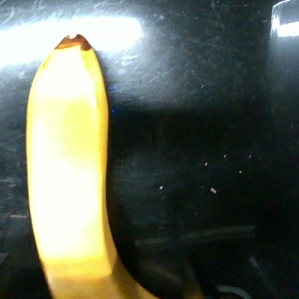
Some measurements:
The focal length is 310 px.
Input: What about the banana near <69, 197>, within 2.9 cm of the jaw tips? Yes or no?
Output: No.
